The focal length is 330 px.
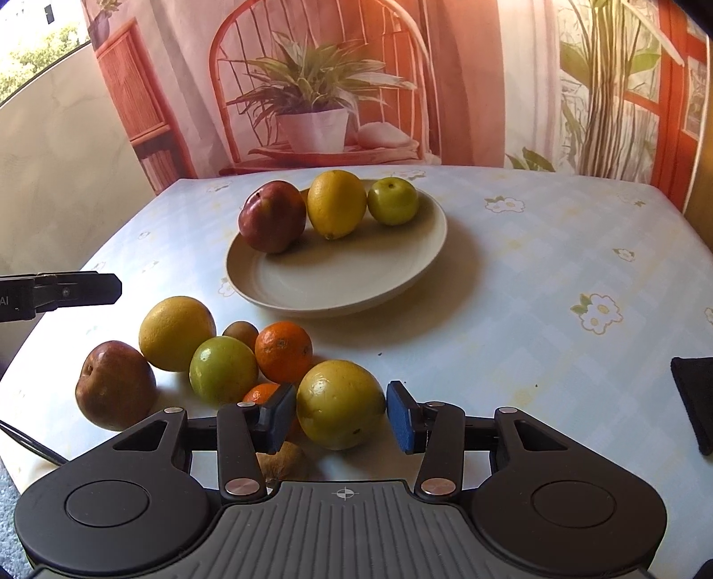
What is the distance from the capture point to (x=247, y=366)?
0.192 meters

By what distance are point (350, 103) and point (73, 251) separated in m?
0.991

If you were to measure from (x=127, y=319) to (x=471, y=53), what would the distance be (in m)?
0.575

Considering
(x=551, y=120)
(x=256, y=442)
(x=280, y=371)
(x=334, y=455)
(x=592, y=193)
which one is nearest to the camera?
(x=256, y=442)

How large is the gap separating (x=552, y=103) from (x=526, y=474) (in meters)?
0.547

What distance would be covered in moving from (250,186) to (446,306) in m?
0.370

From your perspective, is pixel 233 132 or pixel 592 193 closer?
pixel 592 193

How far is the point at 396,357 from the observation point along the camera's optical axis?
21.5 centimetres

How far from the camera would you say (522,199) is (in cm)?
31.8

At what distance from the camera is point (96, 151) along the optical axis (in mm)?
727

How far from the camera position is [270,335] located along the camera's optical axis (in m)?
0.201

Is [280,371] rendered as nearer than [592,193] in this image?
Yes

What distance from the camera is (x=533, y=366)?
0.186 meters

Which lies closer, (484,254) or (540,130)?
(484,254)

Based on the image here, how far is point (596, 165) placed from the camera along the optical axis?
39.6cm

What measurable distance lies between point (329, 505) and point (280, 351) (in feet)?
0.485

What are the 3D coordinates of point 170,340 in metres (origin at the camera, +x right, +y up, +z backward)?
(-0.118, -0.020, -0.206)

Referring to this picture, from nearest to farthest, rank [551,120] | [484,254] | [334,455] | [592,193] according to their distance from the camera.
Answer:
1. [334,455]
2. [484,254]
3. [592,193]
4. [551,120]

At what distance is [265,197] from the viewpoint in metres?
0.279

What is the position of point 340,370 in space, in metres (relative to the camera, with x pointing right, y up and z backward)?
(-0.001, -0.025, -0.140)

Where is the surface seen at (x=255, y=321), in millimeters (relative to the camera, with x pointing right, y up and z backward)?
(-72, -9, -265)

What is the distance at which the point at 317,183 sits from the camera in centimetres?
28.6

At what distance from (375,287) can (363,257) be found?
0.042 metres
